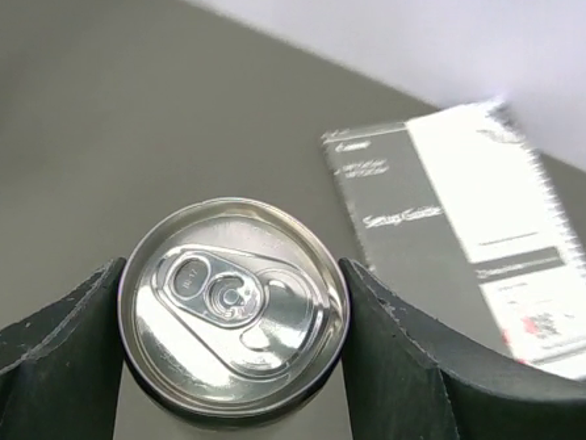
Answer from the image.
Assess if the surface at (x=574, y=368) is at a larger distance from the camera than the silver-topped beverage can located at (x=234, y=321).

yep

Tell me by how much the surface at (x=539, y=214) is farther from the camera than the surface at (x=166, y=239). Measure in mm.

roughly 343 mm

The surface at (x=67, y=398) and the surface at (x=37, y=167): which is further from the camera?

the surface at (x=37, y=167)

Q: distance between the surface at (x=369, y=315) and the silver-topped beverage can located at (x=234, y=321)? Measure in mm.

roughly 31 mm

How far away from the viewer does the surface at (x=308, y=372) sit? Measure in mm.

roughly 116 mm

